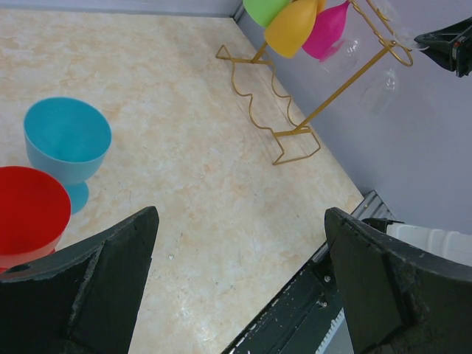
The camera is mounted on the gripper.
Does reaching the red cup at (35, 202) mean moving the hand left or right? left
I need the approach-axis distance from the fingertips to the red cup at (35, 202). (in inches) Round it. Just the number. 3
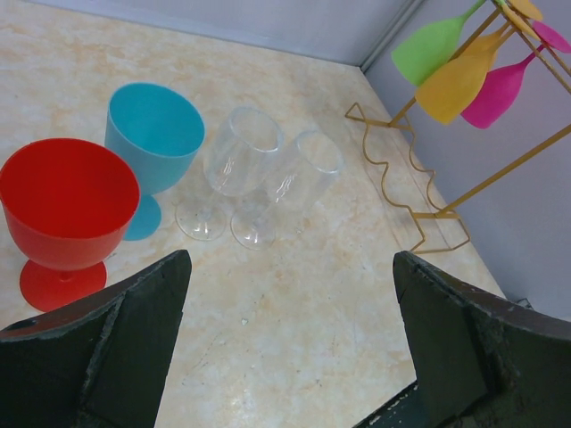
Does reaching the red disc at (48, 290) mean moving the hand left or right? left
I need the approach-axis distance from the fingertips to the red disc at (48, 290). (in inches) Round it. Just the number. 3
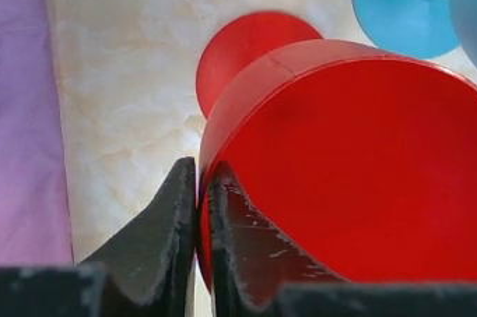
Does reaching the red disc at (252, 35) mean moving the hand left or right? right
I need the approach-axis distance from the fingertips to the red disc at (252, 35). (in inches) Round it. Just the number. 5
